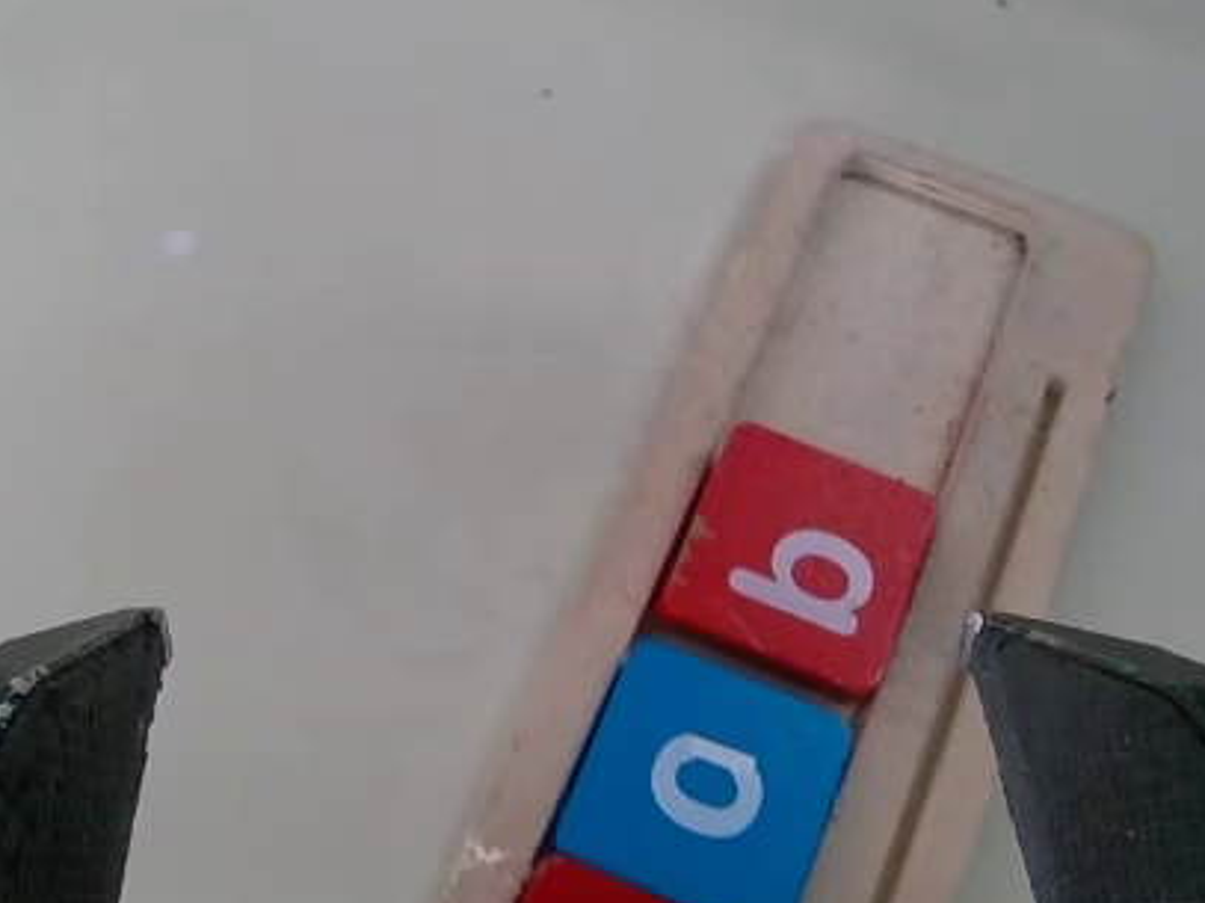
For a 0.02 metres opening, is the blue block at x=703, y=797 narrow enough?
no
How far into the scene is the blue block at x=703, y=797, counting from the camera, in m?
Maybe 0.147 metres.
